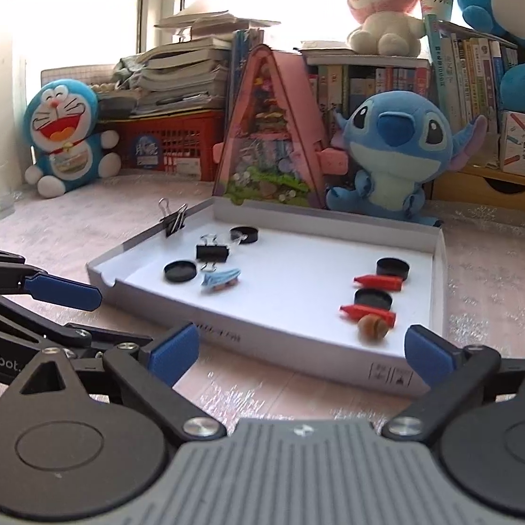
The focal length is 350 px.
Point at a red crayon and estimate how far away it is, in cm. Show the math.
Pixel: (354, 312)
Opposite edges: (340, 309), (395, 319)
Apparent size = √((395 − 340)² + (319 − 309)²) = 56 px
Actual size ≈ 4.6 cm
Distance = focal length × actual size / apparent size = 350 × 4.6 / 56 = 28.7 cm
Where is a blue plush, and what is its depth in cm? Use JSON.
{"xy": [399, 136], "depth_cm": 40.9}
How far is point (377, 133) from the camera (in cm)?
42.3
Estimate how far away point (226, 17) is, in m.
0.559
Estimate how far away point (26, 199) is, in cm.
56.9
